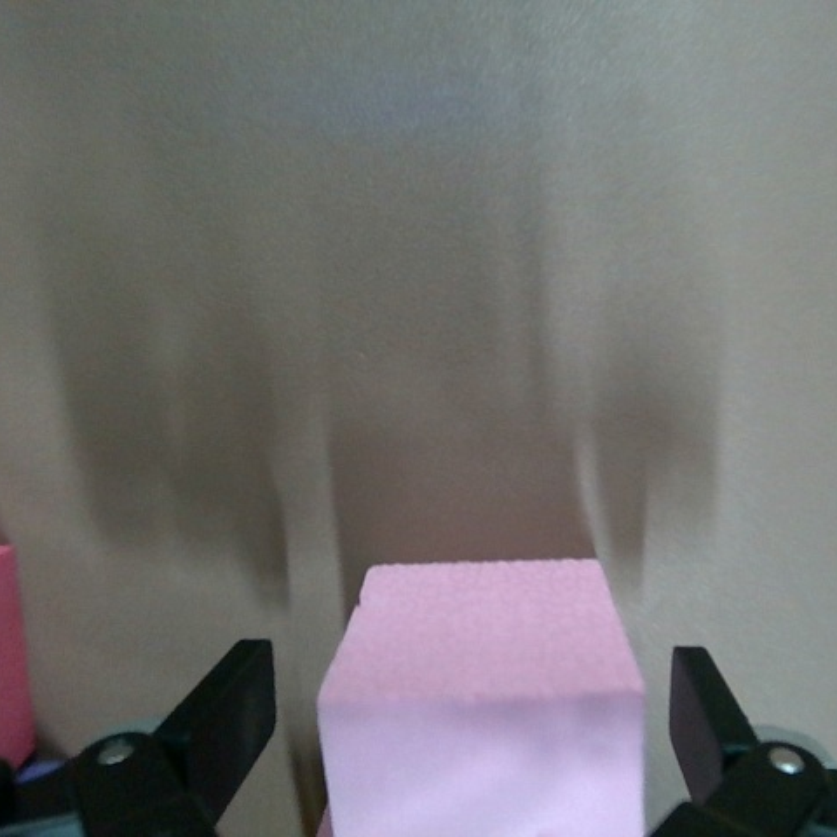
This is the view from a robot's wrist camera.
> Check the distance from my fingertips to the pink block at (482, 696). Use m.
Around 0.051 m.
